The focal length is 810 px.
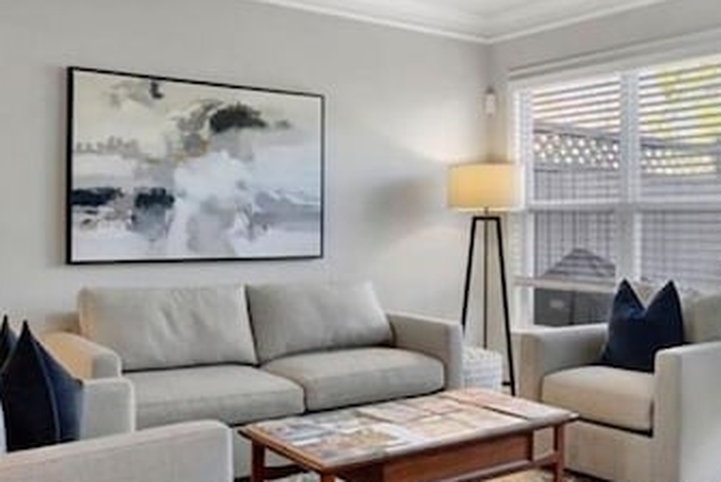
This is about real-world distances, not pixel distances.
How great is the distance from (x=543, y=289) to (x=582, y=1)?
187 cm

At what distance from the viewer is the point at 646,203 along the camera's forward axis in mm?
4609

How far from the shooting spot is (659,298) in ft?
12.3

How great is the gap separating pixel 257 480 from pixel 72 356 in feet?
3.29

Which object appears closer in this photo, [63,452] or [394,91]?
[63,452]

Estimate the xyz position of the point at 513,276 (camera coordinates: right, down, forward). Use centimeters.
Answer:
(106, 24, 553)

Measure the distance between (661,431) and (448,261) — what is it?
93.9 inches

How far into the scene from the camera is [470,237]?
555 centimetres

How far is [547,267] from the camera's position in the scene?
5342 mm

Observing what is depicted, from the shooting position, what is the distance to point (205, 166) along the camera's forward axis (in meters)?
4.39

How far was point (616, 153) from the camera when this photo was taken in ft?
15.7

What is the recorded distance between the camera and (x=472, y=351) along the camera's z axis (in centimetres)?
471

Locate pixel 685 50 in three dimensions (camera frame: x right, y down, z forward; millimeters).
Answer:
(1785, -1046, 4304)

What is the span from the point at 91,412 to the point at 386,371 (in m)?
1.55

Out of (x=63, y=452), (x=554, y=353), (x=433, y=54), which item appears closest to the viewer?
(x=63, y=452)

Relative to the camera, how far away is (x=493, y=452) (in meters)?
2.93

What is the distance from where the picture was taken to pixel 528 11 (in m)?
5.19

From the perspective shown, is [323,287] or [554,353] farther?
[323,287]

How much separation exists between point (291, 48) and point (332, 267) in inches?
52.1

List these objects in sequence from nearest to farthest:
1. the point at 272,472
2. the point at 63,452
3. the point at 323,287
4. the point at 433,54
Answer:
the point at 63,452 → the point at 272,472 → the point at 323,287 → the point at 433,54

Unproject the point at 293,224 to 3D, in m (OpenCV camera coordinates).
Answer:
(-0.38, -0.10, 4.71)

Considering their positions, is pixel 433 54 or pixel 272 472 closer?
pixel 272 472

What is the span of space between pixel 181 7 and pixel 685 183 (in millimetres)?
2913
